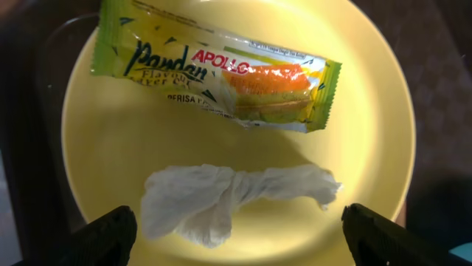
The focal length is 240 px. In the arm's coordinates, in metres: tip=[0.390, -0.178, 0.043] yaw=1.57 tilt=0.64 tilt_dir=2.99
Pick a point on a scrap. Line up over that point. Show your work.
Scrap: at (221, 198)
Going straight down, the gripper lands at: (230, 210)
Gap right in the picture ≈ -0.005 m
Gap up in the picture ≈ 0.006 m
Picture right, in the arm's axes = (cos(yaw), sin(yaw)) = (cos(1.57), sin(1.57)) = (0.001, 1.000)
Picture up, in the arm's axes = (-sin(yaw), cos(yaw)) = (-1.000, 0.001)
Move = gap right × picture right + gap up × picture up = -0.005 × (0.001, 1.000) + 0.006 × (-1.000, 0.001) = (-0.006, -0.005) m
Goal = tip + move = (0.390, -0.178) + (-0.006, -0.005) = (0.384, -0.183) m
Distance to move = √((-0.006)² + (-0.005)²) = 0.008 m
Already lined up (within 0.02 m)? 0.008 < 0.02, so yes
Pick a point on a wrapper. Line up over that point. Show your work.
Wrapper: at (221, 74)
Going straight down, the gripper lands at: (230, 210)
Gap right in the picture ≈ -0.006 m
Gap up in the picture ≈ 0.073 m
Picture right, in the arm's axes = (cos(yaw), sin(yaw)) = (cos(1.57), sin(1.57)) = (0.001, 1.000)
Picture up, in the arm's axes = (-sin(yaw), cos(yaw)) = (-1.000, 0.001)
Move = gap right × picture right + gap up × picture up = -0.006 × (0.001, 1.000) + 0.073 × (-1.000, 0.001) = (-0.073, -0.006) m
Goal = tip + move = (0.390, -0.178) + (-0.073, -0.006) = (0.317, -0.184) m
Distance to move = √((-0.073)² + (-0.006)²) = 0.073 m
Already lined up (within 0.02 m)? 0.073 ≥ 0.02, so no
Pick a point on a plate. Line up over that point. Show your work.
Plate: at (373, 111)
Going straight down, the gripper lands at: (230, 210)
Gap right in the picture ≈ 0.087 m
Gap up in the picture ≈ 0.055 m
Picture right, in the arm's axes = (cos(yaw), sin(yaw)) = (cos(1.57), sin(1.57)) = (0.001, 1.000)
Picture up, in the arm's axes = (-sin(yaw), cos(yaw)) = (-1.000, 0.001)
Move = gap right × picture right + gap up × picture up = 0.087 × (0.001, 1.000) + 0.055 × (-1.000, 0.001) = (-0.055, 0.087) m
Goal = tip + move = (0.390, -0.178) + (-0.055, 0.087) = (0.335, -0.091) m
Distance to move = √((-0.055)² + 0.087²) = 0.103 m
Already lined up (within 0.02 m)? 0.103 ≥ 0.02, so no
